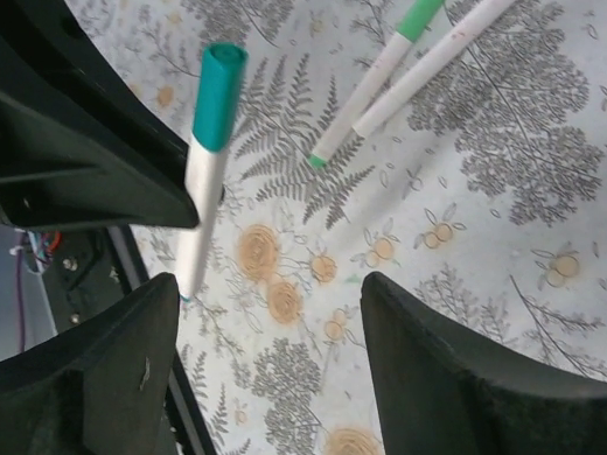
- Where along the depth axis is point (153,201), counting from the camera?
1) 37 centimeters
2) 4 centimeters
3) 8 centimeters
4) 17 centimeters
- 4)
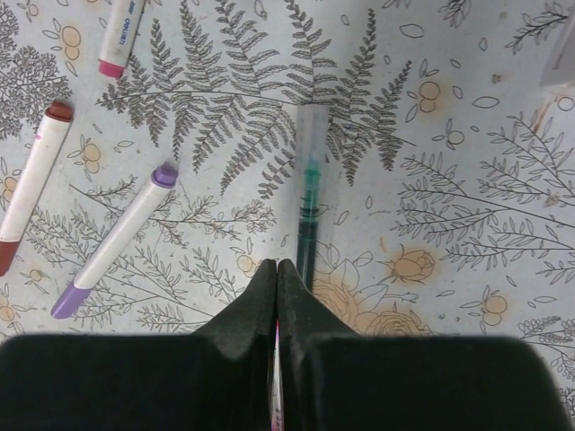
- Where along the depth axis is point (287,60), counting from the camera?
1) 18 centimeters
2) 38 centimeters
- 1)
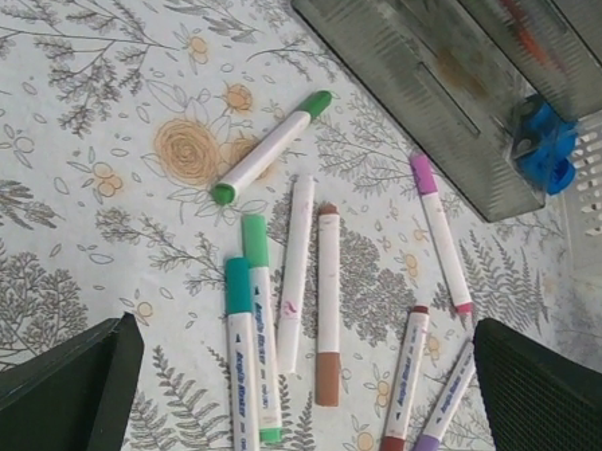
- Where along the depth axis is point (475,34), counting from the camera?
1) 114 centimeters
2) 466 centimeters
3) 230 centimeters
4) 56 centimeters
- 4)
